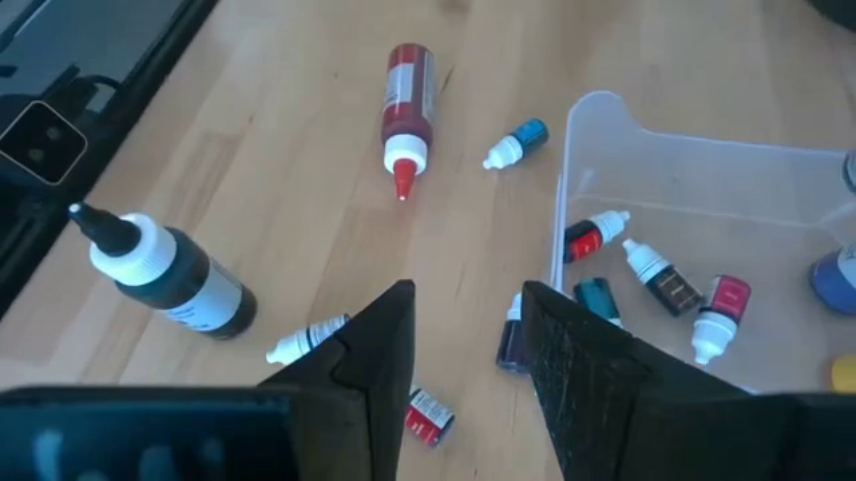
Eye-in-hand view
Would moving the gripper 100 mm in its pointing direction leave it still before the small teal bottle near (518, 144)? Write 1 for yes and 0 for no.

1

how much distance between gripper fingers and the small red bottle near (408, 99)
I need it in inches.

My estimate: 8.2 in.

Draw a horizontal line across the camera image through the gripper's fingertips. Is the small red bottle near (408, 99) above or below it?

The small red bottle near (408, 99) appears above the gripper's fingertips in the camera image.

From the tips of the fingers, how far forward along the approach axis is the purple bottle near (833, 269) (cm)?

Around 11.6 cm forward.

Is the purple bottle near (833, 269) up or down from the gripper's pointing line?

Move the gripper down.

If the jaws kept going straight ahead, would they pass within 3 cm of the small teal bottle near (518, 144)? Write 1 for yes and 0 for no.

0

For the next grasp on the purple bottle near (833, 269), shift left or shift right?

Should be right.

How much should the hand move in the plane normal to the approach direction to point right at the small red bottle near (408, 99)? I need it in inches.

Move 0.9 in left and 1.7 in up.

